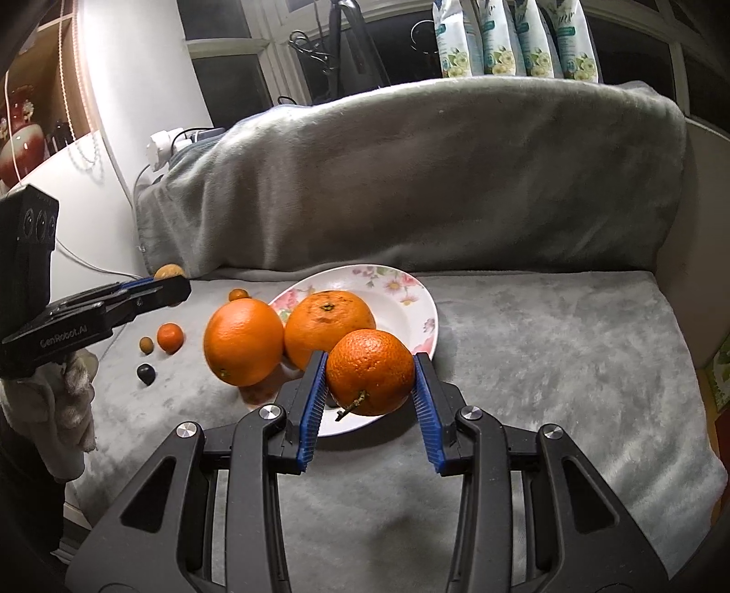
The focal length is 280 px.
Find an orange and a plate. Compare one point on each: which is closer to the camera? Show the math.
Orange: pixel (329, 321), depth ≈ 19.6 cm
Plate: pixel (410, 297), depth ≈ 24.2 cm
Depths: 19.6 < 24.2
Answer: orange
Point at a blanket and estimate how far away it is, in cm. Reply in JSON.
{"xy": [547, 342], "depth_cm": 19.0}
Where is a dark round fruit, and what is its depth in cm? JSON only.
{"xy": [146, 373], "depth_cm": 26.8}
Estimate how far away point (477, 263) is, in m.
0.28
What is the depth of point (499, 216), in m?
0.24
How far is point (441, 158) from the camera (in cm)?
22.4
